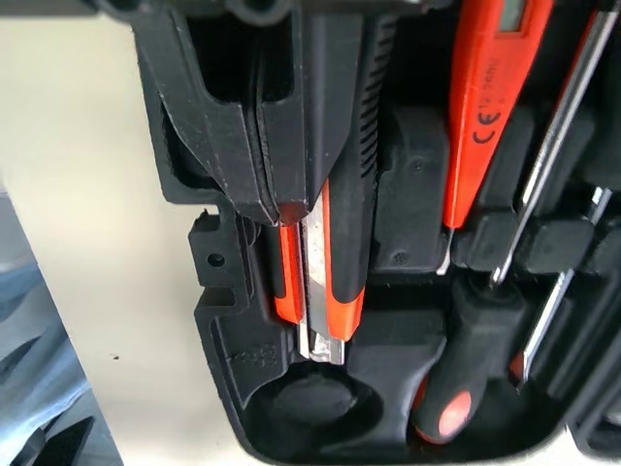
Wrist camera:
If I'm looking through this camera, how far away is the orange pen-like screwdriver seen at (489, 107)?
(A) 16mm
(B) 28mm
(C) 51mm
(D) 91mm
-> (D)
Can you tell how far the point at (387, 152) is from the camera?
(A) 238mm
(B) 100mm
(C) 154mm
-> (B)
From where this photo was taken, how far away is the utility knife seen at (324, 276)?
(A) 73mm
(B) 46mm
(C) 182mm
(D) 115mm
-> (D)
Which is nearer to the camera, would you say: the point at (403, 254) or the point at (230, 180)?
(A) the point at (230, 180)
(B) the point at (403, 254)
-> (A)
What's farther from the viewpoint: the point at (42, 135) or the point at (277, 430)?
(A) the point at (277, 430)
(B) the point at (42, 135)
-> (A)
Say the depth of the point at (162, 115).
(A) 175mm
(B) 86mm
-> (B)
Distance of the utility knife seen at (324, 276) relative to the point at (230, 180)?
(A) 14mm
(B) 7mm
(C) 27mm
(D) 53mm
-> (D)
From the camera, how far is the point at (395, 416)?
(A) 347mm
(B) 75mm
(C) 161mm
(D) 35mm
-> (C)
